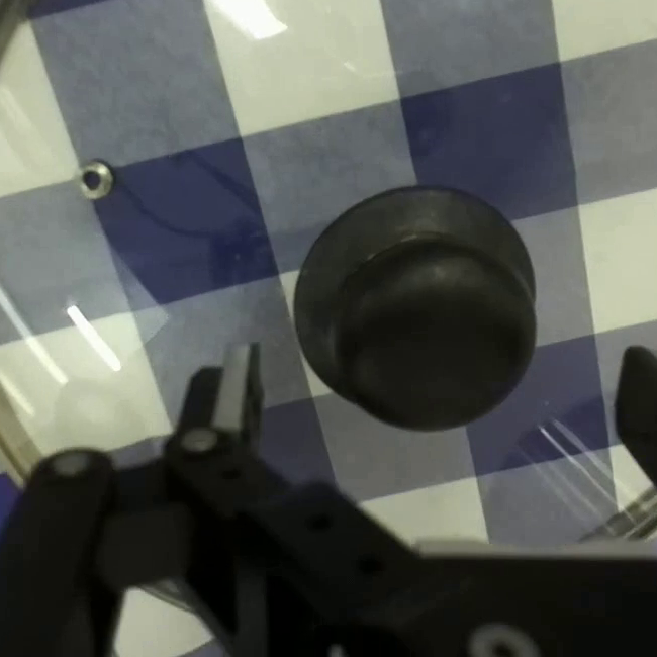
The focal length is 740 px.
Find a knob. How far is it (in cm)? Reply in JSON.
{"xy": [435, 335], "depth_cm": 15.9}
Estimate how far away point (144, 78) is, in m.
0.194
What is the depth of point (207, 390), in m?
0.144
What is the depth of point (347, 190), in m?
0.206
